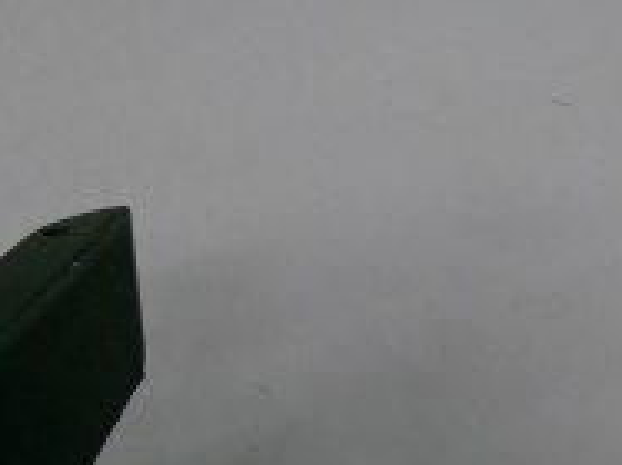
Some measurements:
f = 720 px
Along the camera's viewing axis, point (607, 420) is 134 mm out.
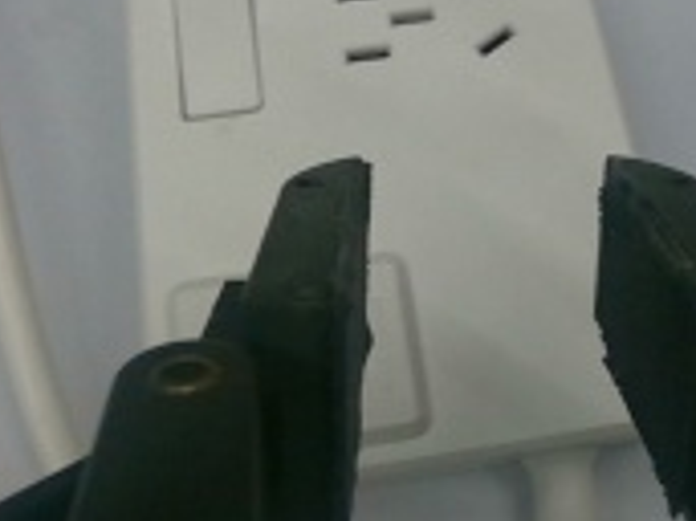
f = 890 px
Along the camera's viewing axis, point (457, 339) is 140 mm out.
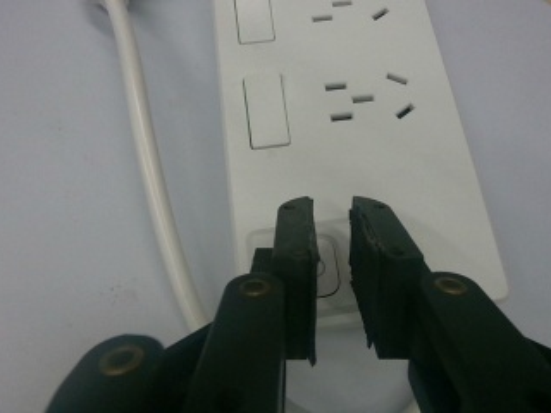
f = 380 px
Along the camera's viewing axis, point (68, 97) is 168 mm out.
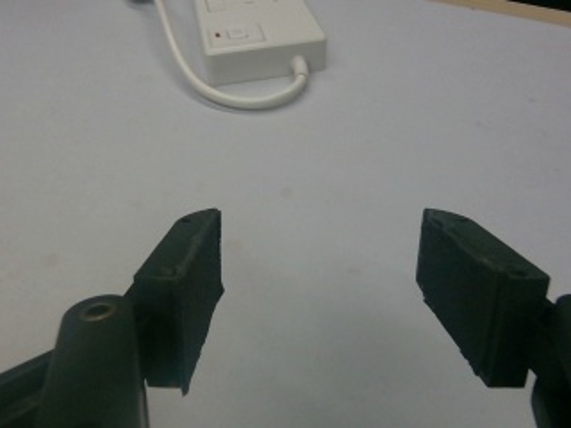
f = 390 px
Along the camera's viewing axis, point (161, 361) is 72 mm out.
